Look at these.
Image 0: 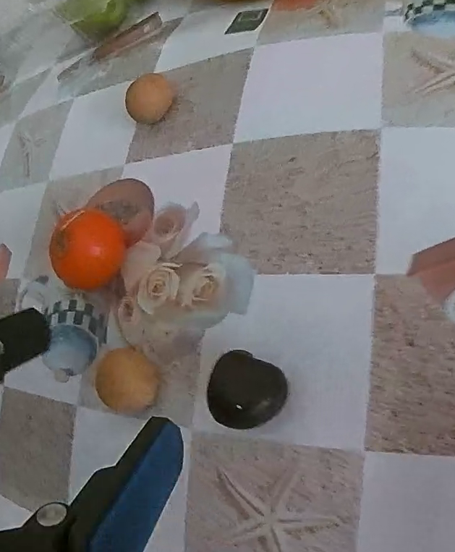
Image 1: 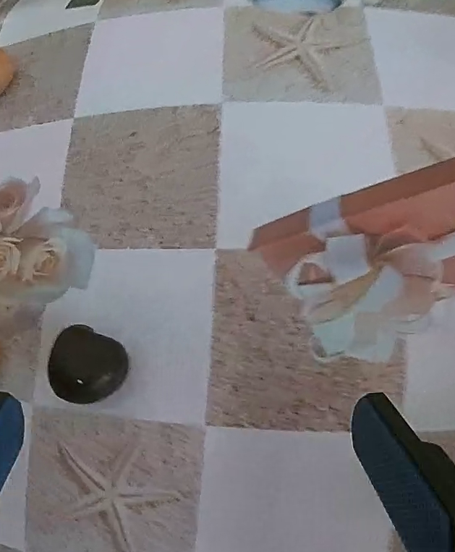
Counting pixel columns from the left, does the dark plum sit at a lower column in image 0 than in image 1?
No.
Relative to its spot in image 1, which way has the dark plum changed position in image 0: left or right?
Right.
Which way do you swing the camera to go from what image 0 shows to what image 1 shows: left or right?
Right.
